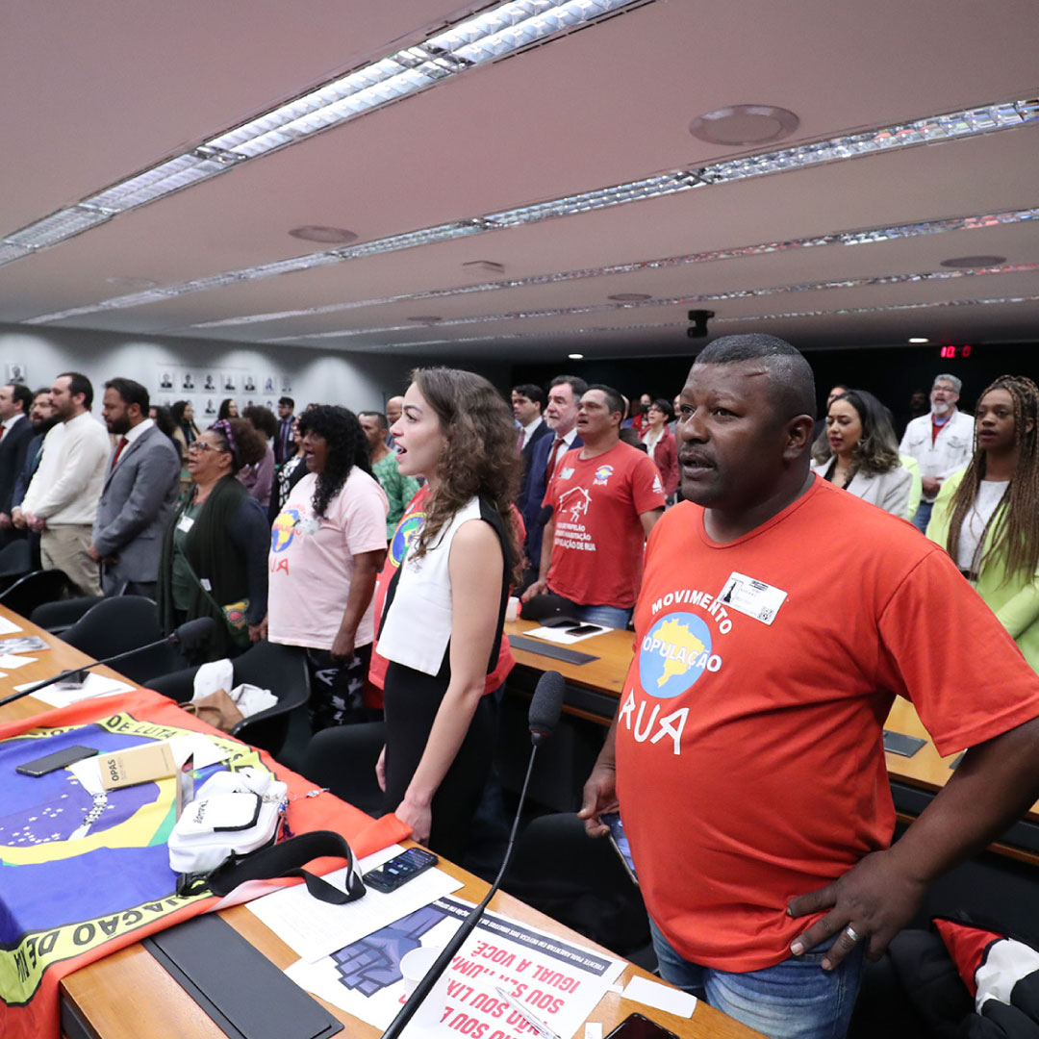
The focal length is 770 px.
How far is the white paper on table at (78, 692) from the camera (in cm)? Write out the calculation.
Edges: (14, 687), (133, 688)
Real size across the view ≈ 34.6 cm
Apparent size = √((133 - 14)² + (688 - 687)²) = 119 px
Depth = focal length × real size / apparent size = 770 × 34.6 / 119 = 223.9 cm
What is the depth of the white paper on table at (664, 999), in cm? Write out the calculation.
Edges: (626, 985), (695, 1008)
Real size across the view ≈ 10.0 cm
Apparent size = √((695 - 626)² + (1008 - 985)²) = 73 px
Depth = focal length × real size / apparent size = 770 × 10.0 / 73 = 105.5 cm
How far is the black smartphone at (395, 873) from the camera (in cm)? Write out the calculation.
Edges: (369, 887), (429, 852)
Real size across the view ≈ 12.2 cm
Apparent size = √((429 - 369)² + (887 - 852)²) = 69 px
Depth = focal length × real size / apparent size = 770 × 12.2 / 69 = 136.1 cm
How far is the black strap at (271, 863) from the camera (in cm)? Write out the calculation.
Edges: (177, 877), (365, 888)
Real size across the view ≈ 30.8 cm
Apparent size = √((365 - 177)² + (888 - 877)²) = 188 px
Depth = focal length × real size / apparent size = 770 × 30.8 / 188 = 126.1 cm
